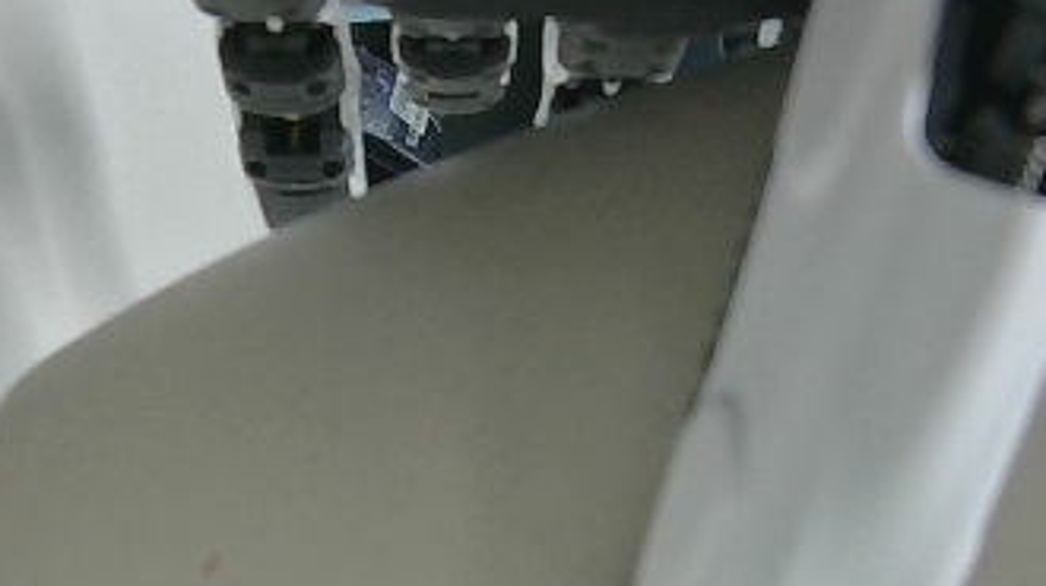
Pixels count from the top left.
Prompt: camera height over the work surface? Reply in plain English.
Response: It's 4.6 in up.

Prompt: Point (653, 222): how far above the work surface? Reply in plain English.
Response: It's 4.5 in up.

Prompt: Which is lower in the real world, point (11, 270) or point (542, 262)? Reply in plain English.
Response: It's point (11, 270).

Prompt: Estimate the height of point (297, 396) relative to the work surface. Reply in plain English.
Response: Its height is 3.4 in.

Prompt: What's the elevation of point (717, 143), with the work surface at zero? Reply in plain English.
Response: Its height is 4.8 in.

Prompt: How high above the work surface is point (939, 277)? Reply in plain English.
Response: Its height is 5.1 in.

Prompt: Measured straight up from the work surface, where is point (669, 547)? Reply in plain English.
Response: It's 4.5 in up.

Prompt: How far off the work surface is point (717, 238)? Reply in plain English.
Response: Its height is 4.7 in.

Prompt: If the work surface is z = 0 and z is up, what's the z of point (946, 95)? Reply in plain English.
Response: Its height is 5.2 in.

